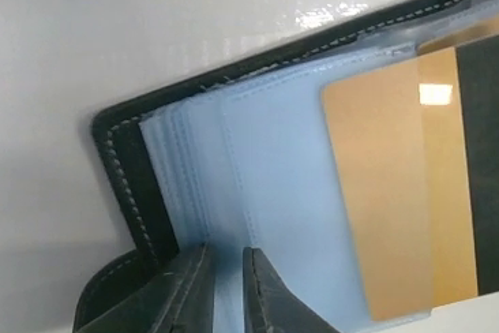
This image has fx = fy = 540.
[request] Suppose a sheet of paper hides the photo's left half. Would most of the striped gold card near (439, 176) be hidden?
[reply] no
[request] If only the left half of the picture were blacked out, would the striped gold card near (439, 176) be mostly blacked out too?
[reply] no
